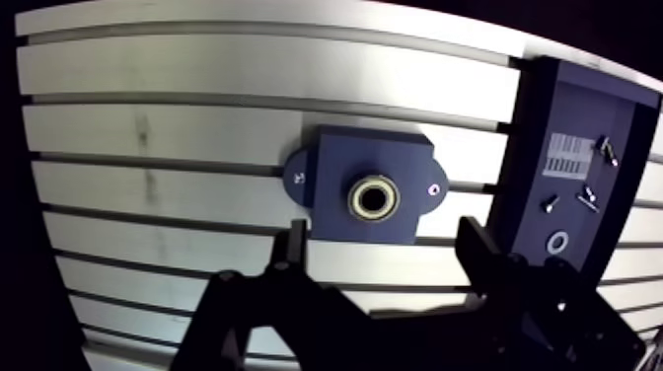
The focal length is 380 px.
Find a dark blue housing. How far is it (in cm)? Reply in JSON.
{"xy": [336, 163], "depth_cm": 23.9}
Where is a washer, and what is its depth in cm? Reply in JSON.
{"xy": [558, 241], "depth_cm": 28.9}
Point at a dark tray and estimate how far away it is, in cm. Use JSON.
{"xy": [523, 148], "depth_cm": 25.1}
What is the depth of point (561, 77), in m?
0.206
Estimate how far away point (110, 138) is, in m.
0.257
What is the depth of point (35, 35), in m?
0.226
